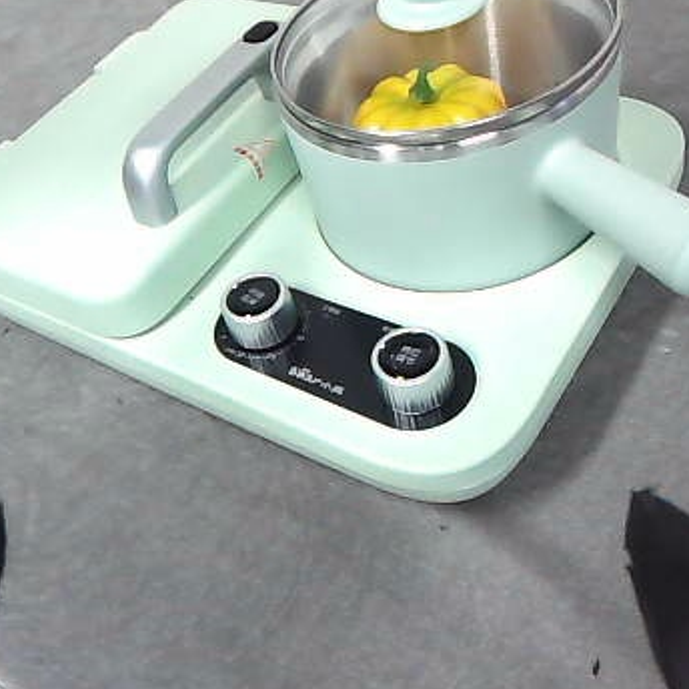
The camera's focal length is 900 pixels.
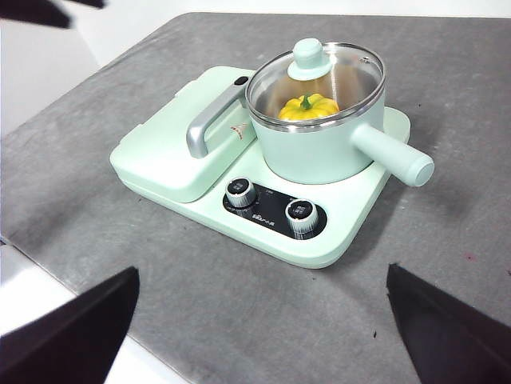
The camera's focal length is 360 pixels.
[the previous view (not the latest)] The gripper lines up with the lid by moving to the right.
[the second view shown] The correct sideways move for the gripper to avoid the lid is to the left.
